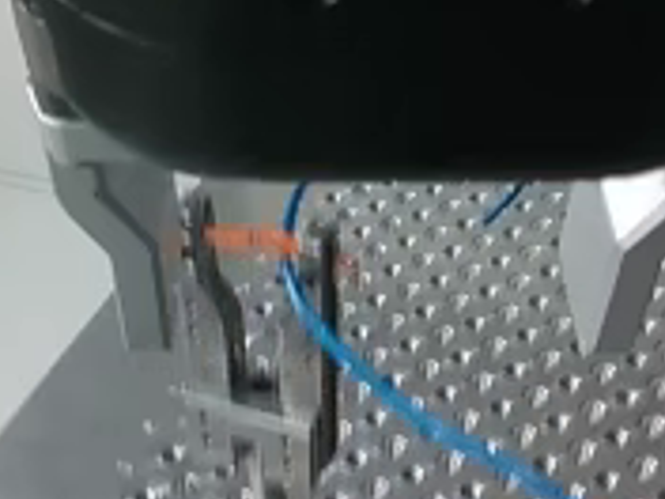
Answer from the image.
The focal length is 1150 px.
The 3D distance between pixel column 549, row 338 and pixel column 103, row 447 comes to 17.1 cm.
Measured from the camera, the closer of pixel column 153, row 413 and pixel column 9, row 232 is pixel column 153, row 413.
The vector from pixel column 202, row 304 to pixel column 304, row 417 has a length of 3.2 cm.
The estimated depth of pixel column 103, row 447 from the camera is 39.8 cm.
